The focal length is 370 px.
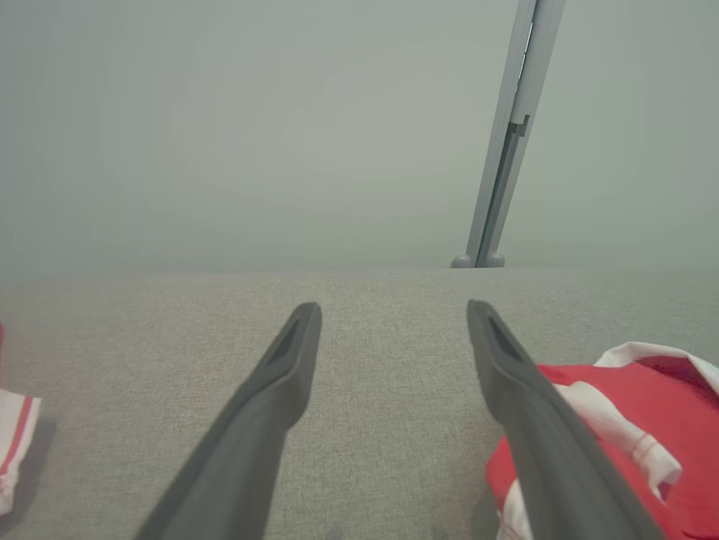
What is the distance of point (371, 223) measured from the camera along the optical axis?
0.667 metres

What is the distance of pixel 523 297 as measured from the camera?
35.3 cm

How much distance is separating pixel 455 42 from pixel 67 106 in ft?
1.794

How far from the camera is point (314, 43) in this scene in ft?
1.728

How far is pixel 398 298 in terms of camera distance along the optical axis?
34.6cm

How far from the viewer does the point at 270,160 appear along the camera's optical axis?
59.7 cm

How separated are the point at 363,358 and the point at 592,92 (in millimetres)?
630

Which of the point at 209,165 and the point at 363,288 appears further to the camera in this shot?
the point at 209,165

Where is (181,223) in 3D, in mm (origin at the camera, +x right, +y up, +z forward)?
(-284, 74, 626)

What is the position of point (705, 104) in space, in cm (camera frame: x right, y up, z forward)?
(64.5, 31.3, 60.9)

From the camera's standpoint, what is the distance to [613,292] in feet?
1.228

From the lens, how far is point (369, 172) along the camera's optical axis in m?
0.622

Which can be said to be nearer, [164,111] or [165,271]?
[164,111]

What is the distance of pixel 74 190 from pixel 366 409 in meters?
0.588

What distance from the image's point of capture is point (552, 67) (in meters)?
0.573

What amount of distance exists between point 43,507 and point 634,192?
3.006 feet

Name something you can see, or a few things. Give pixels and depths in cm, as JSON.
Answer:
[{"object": "garment", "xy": [715, 450], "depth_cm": 16.5}, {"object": "grey post", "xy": [505, 135], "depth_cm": 62.7}]

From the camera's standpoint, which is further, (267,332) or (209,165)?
(209,165)
